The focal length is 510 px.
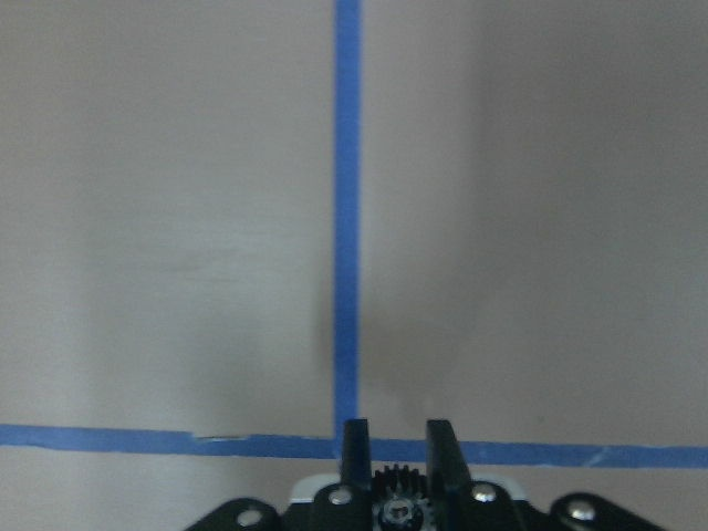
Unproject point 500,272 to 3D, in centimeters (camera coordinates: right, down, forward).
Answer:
(5.6, 0.2, 20.1)

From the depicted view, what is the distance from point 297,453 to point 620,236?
0.154 metres

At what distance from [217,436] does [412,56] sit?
165mm

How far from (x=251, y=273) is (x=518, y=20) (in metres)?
0.137

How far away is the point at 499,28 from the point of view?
18.9 cm

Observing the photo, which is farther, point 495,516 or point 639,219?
point 639,219

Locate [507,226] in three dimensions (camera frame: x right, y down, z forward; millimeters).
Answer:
(58, -16, 199)

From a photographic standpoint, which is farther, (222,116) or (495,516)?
(222,116)

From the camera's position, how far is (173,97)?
18.9 centimetres

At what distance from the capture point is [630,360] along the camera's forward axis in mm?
207

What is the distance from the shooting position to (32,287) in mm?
197

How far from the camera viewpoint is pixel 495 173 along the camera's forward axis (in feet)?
0.643

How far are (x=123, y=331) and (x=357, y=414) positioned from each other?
98 millimetres

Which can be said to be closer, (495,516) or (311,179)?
(495,516)

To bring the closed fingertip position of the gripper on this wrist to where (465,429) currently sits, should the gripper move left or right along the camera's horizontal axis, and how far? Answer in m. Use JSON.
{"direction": "right", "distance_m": 0.032}

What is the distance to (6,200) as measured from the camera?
0.632 feet

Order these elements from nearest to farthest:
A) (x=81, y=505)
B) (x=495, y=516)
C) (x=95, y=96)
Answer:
(x=495, y=516), (x=95, y=96), (x=81, y=505)

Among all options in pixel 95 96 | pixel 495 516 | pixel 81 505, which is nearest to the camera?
pixel 495 516

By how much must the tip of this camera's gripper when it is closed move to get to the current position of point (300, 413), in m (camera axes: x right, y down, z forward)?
(-0.035, 0.001, 0.046)

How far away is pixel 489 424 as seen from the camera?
20.9 cm

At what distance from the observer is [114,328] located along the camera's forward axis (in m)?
0.200

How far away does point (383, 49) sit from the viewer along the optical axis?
189 mm

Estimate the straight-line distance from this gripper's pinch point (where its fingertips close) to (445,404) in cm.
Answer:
5.2

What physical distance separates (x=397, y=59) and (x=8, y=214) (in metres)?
0.157

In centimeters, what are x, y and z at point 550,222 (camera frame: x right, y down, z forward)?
(7.5, -1.7, 19.9)

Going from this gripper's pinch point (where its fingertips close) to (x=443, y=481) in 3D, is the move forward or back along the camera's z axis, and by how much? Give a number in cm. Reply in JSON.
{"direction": "back", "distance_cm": 3.7}

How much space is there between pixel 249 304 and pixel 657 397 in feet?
0.556
